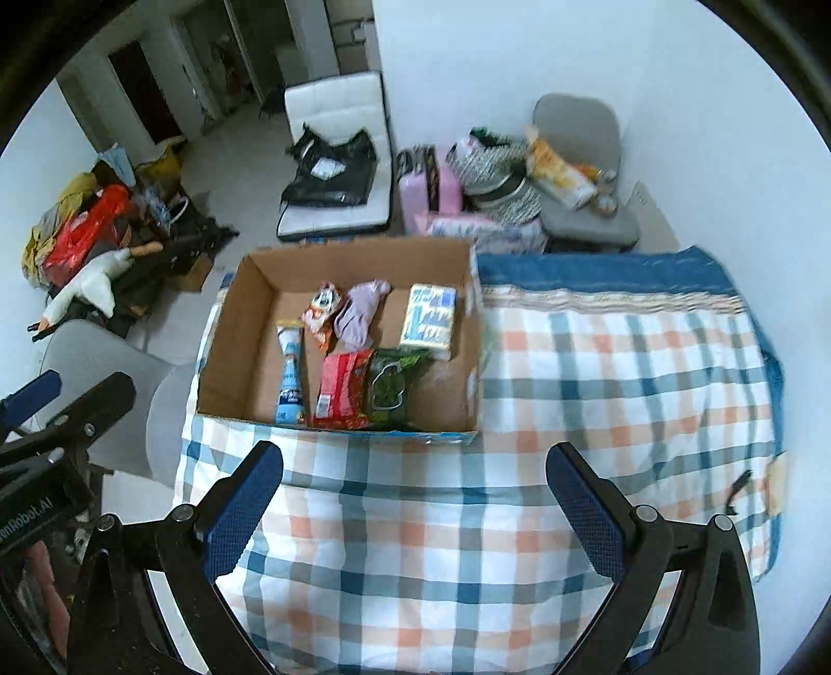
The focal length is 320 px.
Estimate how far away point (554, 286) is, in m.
0.490
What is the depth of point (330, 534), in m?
0.348
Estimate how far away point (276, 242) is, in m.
1.666
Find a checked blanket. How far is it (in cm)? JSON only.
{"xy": [405, 556], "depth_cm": 33.7}
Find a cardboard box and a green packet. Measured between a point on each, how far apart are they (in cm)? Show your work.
Cardboard box: pixel (275, 284), depth ~ 50.1 cm
Green packet: pixel (393, 368), depth ~ 39.9 cm
Difference across the image ~ 25.0 cm
Depth difference = 50.1 - 39.9 = 10.2 cm
Straight-line distance = sqrt(difference across the image**2 + depth difference**2) = sqrt(25.0**2 + 10.2**2) = 27.0 cm
